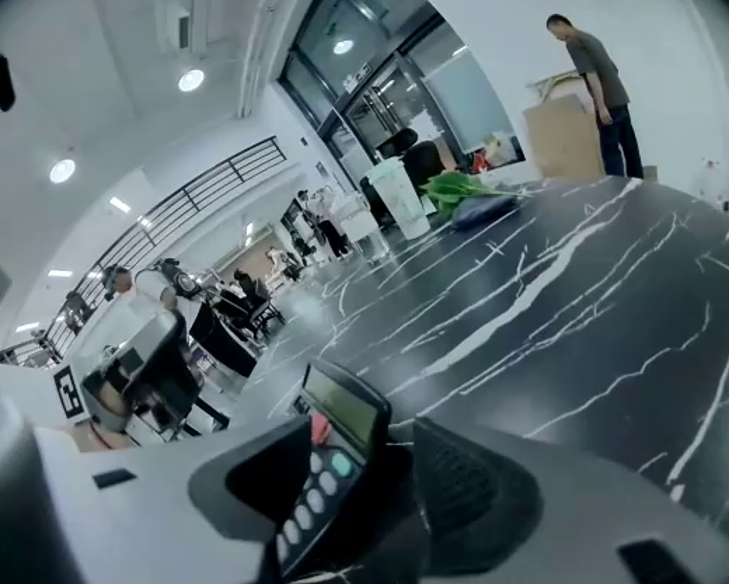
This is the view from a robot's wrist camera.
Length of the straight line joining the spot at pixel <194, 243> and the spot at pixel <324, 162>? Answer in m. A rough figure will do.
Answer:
approx 3.28 metres
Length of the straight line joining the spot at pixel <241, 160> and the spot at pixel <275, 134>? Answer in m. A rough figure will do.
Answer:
approx 1.01 metres
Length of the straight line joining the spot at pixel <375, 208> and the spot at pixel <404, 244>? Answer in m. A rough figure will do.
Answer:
approx 4.15 metres
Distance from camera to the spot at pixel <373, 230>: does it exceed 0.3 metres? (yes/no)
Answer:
Yes
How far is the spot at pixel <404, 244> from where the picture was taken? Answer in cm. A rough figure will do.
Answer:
About 51 centimetres from the camera.
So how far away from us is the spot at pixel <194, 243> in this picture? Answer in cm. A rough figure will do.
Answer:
I'd say 376 centimetres.
